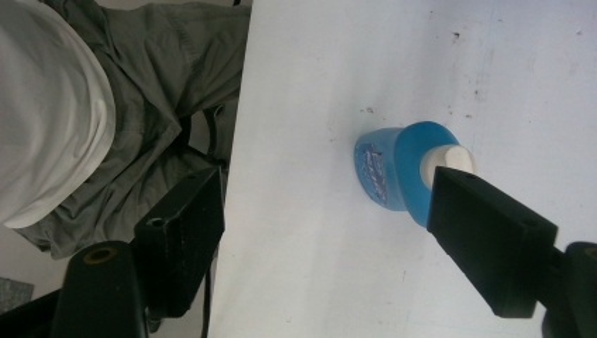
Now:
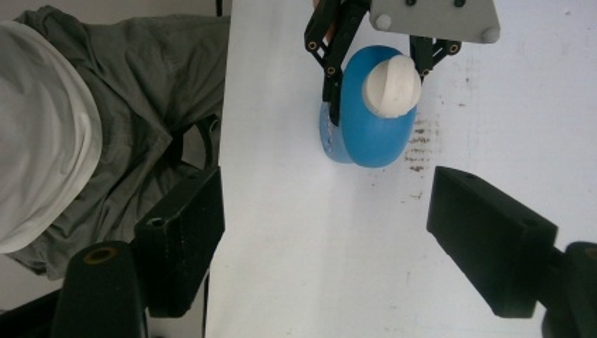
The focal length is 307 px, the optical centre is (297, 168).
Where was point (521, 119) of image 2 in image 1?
[524, 133]
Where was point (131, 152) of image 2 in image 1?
[142, 140]
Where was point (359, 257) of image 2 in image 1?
[361, 255]
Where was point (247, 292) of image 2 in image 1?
[251, 281]
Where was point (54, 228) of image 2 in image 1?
[62, 209]
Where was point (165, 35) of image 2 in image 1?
[182, 25]
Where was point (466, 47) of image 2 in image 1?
[478, 60]
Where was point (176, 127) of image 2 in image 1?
[185, 114]
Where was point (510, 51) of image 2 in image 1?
[519, 67]
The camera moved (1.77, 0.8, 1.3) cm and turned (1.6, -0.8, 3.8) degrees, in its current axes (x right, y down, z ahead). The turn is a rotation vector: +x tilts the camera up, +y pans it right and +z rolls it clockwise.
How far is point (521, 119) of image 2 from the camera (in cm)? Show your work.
Match in image 1: (524, 133)
Lens distortion: small
Without the rotation = (524, 133) rotated by (-1.6, 0.8, -3.8) degrees = (527, 126)
Parallax in y = 126 − 119 = 7 px, too small to triangulate
Estimated depth ≈ 36.9 cm
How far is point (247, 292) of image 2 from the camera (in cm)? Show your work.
Match in image 1: (251, 281)
Lens distortion: small
Without the rotation = (251, 281) rotated by (-1.6, 0.8, -3.8) degrees = (263, 293)
Parallax in x = 263 − 247 = 16 px
Pixels from centre = 263 − 297 = -34 px
Depth = (focal length × move right − pixels from centre × move ahead) / parallax = (307 × 1.77 − (-34) × 1.3) / 16 = (543.39 − (-44.2)) / 16 = 587.59 / 16 = 36.7 cm
